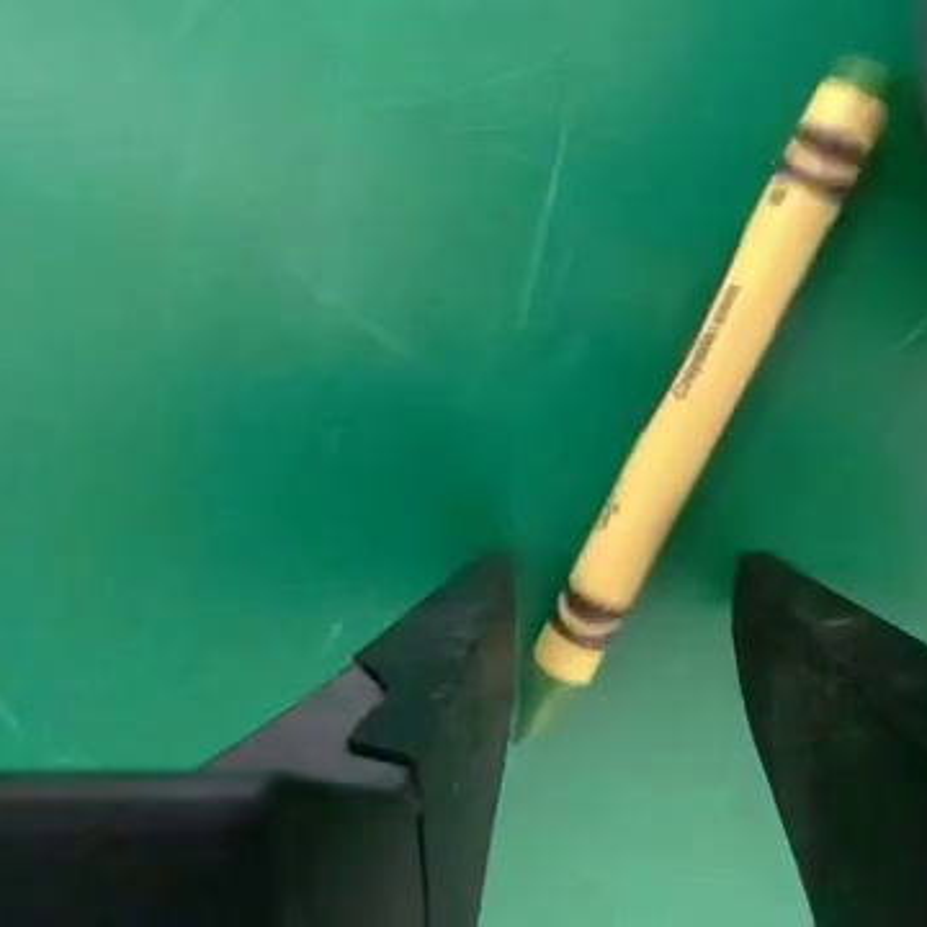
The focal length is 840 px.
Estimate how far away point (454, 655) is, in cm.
7.6
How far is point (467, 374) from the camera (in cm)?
10.5
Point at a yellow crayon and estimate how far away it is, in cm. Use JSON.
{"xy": [840, 124], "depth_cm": 8.9}
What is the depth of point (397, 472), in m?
0.108
